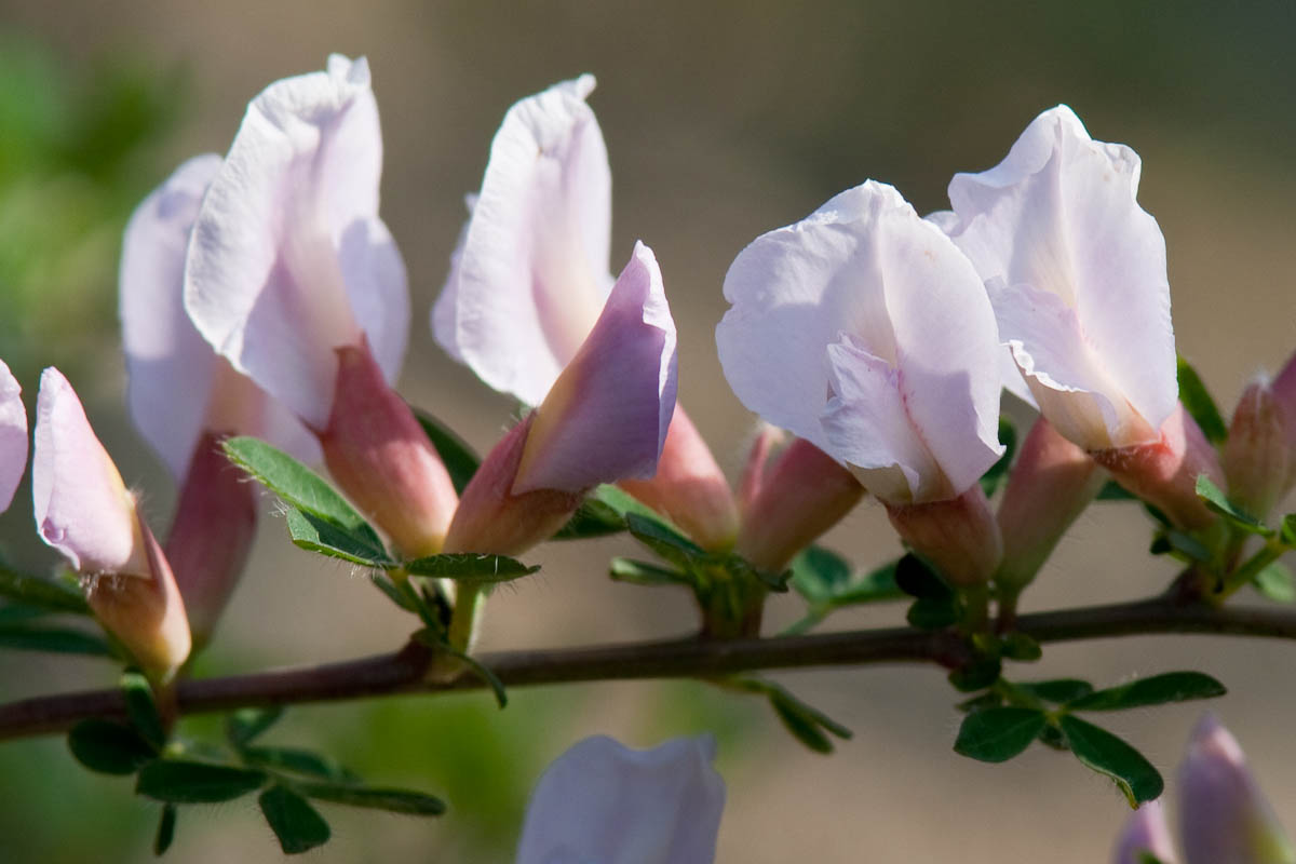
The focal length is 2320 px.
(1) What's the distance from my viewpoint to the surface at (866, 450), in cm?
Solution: 11.7
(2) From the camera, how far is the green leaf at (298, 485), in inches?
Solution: 4.9
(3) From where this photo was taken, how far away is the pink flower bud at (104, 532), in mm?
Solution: 120
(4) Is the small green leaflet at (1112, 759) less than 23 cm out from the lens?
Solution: Yes
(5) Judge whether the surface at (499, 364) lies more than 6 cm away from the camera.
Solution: Yes
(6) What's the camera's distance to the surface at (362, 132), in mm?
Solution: 132
